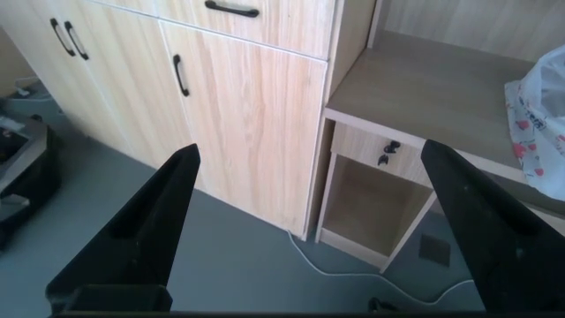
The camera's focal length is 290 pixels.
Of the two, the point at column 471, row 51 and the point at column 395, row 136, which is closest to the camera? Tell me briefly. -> It looks like the point at column 395, row 136 is nearer.
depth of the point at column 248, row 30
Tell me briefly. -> Looks like 59.2 cm.
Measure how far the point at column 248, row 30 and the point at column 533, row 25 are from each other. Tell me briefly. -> About 70.0 cm.
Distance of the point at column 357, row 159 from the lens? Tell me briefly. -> Roughly 71.0 cm from the viewpoint.
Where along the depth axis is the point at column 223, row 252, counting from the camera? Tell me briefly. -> The camera is 112.6 cm from the point at column 223, row 252.
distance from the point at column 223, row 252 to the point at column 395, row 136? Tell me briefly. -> Looks like 79.9 cm.
